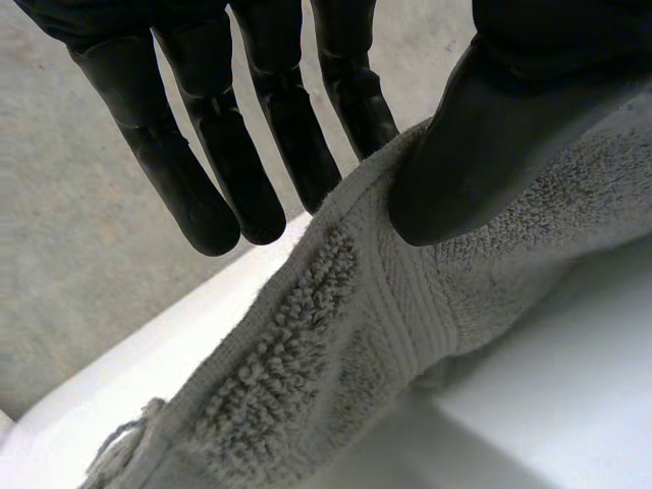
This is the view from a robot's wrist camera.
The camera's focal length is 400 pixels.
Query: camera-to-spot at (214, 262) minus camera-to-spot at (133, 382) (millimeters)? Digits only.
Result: 215
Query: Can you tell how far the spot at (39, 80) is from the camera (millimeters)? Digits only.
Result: 536
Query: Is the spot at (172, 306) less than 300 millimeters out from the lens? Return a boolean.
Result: false
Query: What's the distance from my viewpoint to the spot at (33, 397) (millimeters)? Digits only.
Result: 569
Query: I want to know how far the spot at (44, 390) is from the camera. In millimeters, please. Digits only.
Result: 575
